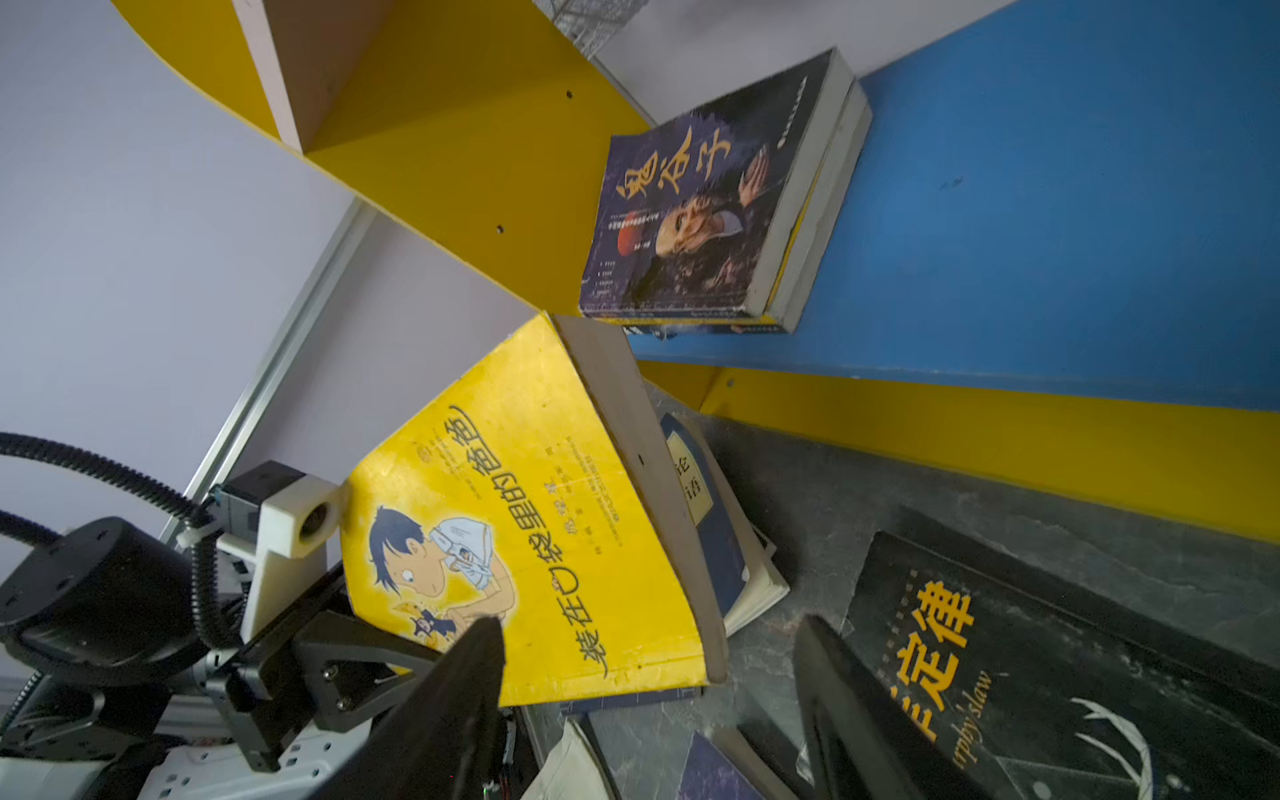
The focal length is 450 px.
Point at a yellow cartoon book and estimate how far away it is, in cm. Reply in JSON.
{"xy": [517, 512], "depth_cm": 18.9}
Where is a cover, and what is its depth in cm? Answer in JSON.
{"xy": [695, 179], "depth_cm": 31.1}
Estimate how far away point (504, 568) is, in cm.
20.2
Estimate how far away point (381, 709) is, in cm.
24.3
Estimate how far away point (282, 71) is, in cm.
19.6
